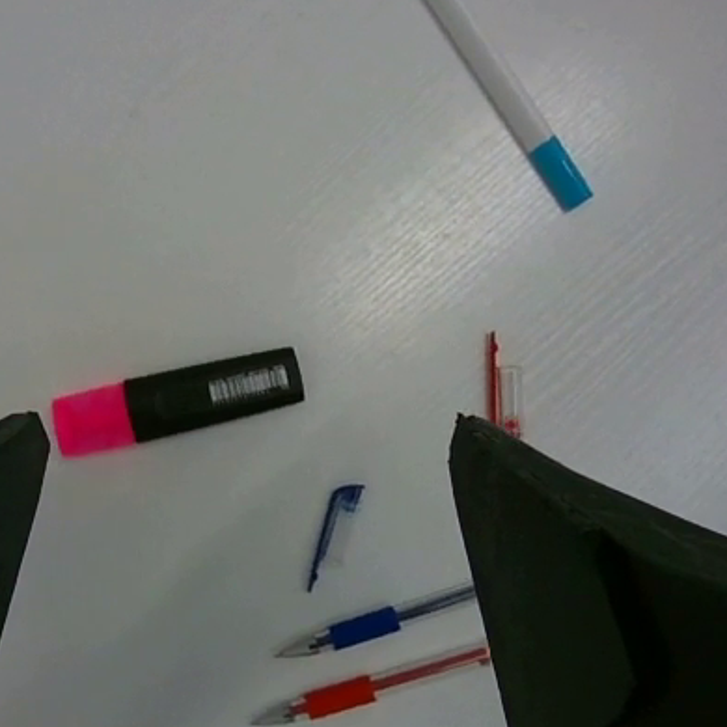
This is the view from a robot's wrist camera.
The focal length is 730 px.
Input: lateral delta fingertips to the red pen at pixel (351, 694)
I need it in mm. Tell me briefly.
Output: That's 39 mm right.
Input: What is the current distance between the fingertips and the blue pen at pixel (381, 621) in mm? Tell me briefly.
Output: The gap is 193 mm.
